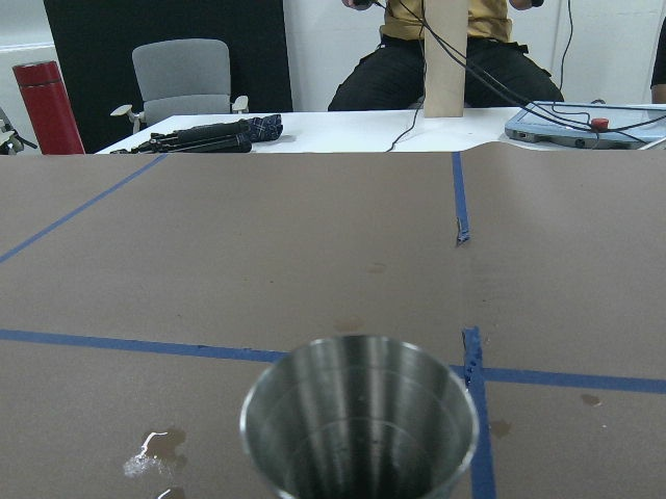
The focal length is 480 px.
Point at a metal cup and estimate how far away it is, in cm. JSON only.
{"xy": [359, 426], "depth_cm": 13.3}
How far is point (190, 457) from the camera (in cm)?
23.3
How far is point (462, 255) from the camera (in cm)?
38.6
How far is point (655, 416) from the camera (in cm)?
23.5
